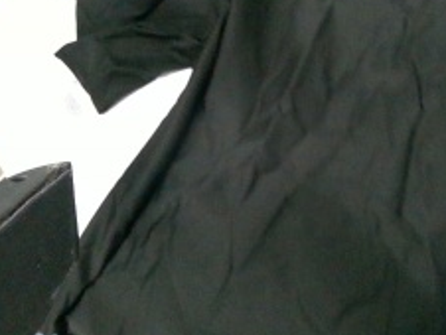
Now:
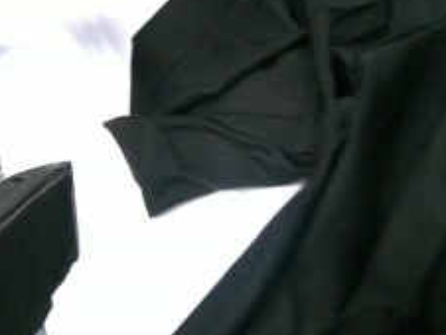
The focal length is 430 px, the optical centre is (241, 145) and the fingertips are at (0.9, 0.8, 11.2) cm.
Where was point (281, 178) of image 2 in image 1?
[193, 57]
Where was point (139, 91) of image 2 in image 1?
[83, 26]
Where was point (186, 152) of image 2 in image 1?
[120, 53]
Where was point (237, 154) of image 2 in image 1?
[159, 46]
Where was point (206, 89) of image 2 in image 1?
[135, 12]
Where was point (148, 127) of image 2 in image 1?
[90, 43]
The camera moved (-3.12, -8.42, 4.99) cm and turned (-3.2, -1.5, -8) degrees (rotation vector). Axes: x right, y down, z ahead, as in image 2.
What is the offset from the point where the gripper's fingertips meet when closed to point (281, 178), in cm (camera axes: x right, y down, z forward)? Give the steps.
In image 1: (193, 57)
Lens distortion: small
With the camera's turn undone = (193, 57) rotated by (3.2, 1.5, 8) degrees = (218, 27)
Disparity in y = 27 - 178 = -151 px
Pixels from centre = 27 - 145 = -118 px
Depth = (focal length * move down - pixels from centre * move ahead) / disparity = (430 * (-8.42) - (-118) * 4.99) / (-151) = (-3620.6 - (-588.82)) / (-151) = -3031.78 / (-151) = 20.1 cm
Right of the camera = (x - centre x) * depth / focal length = (281 - 241) * 20.1 / 430 = 1.9 cm
Down from the camera = (y - centre y) * depth / focal length = (178 - 145) * 20.1 / 430 = 1.5 cm
From the fingertips = (right, down, depth) - fingertips = (1.9, 1.5, 20.1) - (0.9, 0.8, 11.2) = (1.0, 0.7, 8.9) cm
Between the fingers? no
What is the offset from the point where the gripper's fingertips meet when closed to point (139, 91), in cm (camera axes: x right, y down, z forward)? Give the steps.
In image 1: (83, 26)
Lens distortion: small
With the camera's turn undone = (83, 26) rotated by (3.2, 1.5, 8) degrees = (113, -19)
Disparity in y = -19 - 91 = -110 px
Pixels from centre = -19 - 145 = -164 px
Depth = (focal length * move down - pixels from centre * move ahead) / disparity = (430 * (-8.42) - (-164) * 4.99) / (-110) = (-3620.6 - (-818.36)) / (-110) = -2802.24 / (-110) = 25.5 cm
Right of the camera = (x - centre x) * depth / focal length = (139 - 241) * 25.5 / 430 = -6.0 cm
Down from the camera = (y - centre y) * depth / focal length = (91 - 145) * 25.5 / 430 = -3.2 cm
From the fingertips = (right, down, depth) - fingertips = (-6.0, -3.2, 25.5) - (0.9, 0.8, 11.2) = (-6.9, -4.0, 14.3) cm
Between the fingers? no
